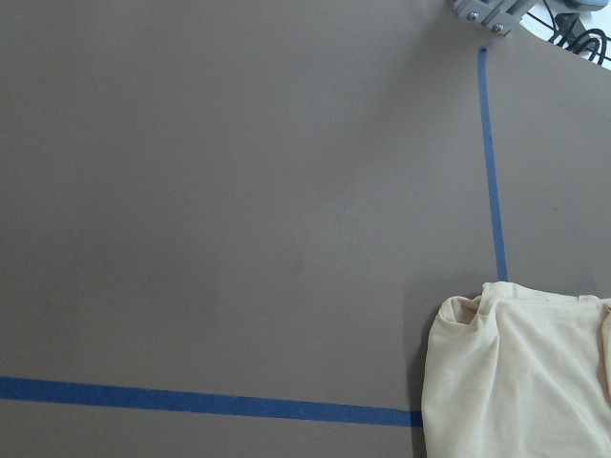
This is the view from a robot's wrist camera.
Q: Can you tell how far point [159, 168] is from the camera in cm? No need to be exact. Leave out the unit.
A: 28
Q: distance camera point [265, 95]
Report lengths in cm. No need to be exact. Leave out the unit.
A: 32
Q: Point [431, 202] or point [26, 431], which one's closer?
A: point [26, 431]
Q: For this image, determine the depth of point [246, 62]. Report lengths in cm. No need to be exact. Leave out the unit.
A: 33
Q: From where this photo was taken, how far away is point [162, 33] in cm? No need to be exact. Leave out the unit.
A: 31
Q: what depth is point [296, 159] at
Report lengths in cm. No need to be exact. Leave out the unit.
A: 32
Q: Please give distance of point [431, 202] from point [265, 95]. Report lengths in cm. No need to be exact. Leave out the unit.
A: 15
